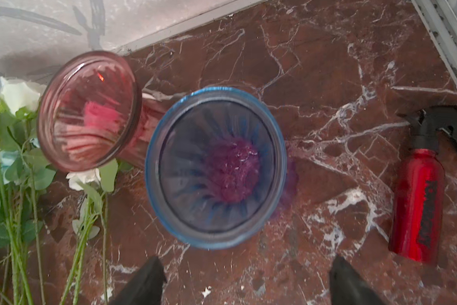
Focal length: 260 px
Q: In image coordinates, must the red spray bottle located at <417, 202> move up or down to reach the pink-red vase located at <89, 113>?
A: up
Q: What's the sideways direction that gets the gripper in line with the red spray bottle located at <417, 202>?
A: right
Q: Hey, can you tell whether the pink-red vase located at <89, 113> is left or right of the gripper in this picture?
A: left
